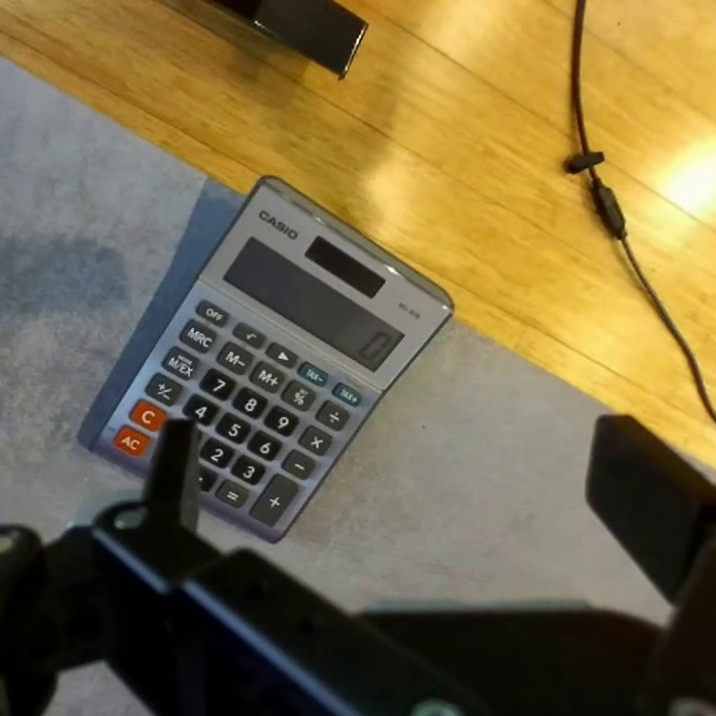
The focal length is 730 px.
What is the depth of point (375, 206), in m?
0.343
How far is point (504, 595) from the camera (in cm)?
39.5
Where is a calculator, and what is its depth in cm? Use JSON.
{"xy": [300, 287], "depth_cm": 31.6}
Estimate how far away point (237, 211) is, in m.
0.323
